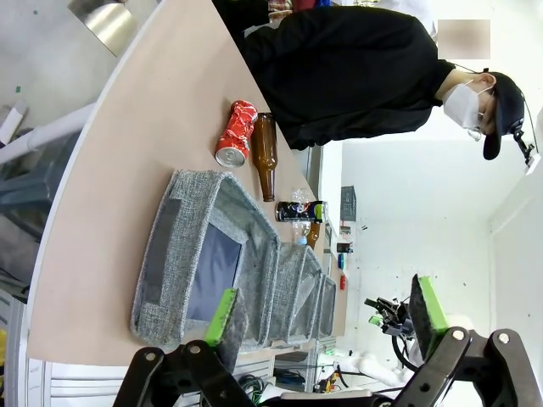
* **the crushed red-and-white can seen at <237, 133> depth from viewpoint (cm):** 51.9
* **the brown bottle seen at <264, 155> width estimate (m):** 0.054
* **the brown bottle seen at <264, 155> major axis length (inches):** 7.7
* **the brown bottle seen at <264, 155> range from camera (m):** 0.642
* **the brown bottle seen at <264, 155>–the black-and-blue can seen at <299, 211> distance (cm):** 20.8
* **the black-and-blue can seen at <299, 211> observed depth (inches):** 31.1
